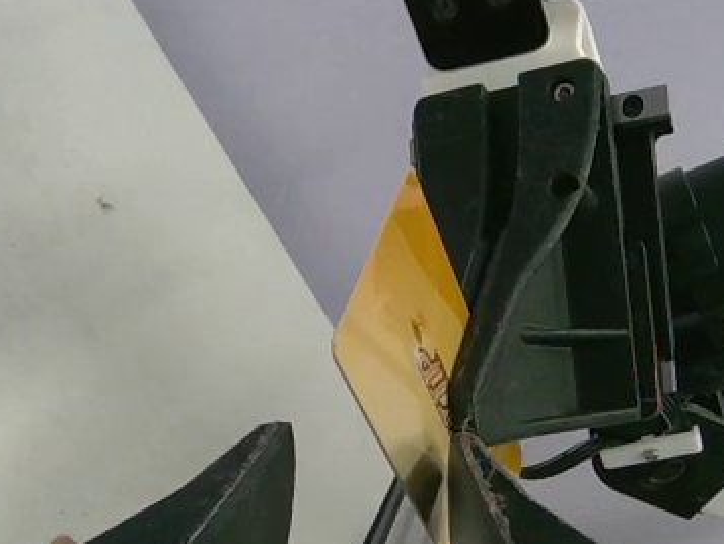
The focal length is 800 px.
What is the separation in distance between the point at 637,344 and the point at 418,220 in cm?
9.4

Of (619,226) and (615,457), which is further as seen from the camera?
(615,457)

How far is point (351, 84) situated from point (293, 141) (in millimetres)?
75

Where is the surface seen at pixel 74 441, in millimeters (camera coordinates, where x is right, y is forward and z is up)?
(-156, 430, -92)

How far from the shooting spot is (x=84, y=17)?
2.022 ft

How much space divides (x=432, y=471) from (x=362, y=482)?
52.9cm

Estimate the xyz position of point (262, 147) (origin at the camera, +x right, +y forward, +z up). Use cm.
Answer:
(-8.9, 74.1, 11.1)

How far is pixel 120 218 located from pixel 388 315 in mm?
445

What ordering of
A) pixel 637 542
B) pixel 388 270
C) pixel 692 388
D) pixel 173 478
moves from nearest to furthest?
pixel 388 270
pixel 692 388
pixel 173 478
pixel 637 542

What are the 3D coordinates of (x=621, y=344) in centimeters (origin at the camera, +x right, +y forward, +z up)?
(7.0, 21.2, -1.9)

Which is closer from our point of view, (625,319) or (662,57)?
(625,319)

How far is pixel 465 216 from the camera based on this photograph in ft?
0.698

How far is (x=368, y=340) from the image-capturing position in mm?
132

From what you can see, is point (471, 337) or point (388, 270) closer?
point (388, 270)

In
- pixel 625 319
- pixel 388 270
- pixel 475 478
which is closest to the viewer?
pixel 475 478

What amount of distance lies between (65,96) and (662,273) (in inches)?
17.82

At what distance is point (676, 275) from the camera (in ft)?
0.959

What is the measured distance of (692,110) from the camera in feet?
2.099

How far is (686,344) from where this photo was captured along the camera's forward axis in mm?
308

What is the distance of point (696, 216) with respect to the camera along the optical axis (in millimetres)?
288

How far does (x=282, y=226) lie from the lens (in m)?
0.763

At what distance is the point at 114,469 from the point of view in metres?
0.444

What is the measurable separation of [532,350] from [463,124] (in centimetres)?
7.3
